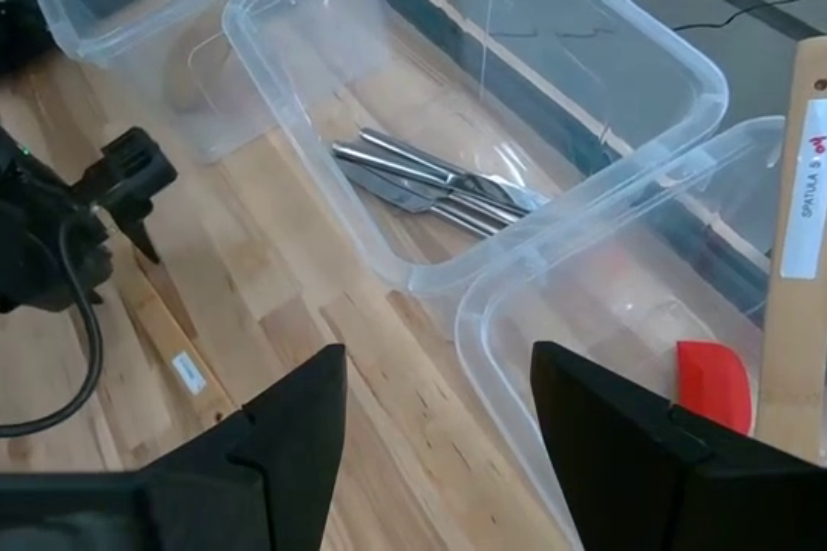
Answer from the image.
<question>vertical gripper-frame offset to the white label at pixel 818,187?</question>
<answer>up by 1.9 cm</answer>
<question>How close are the fingertips to the wooden handle at pixel 807,262, distance-wise?</question>
<answer>18.8 cm</answer>
<question>The white label at pixel 818,187, relative to the gripper: left side or right side?</question>
<answer>right</answer>
<question>After a 6.2 cm push forward along its pointing axis, is the end effector still shy of the white label at pixel 818,187?</question>
<answer>yes</answer>
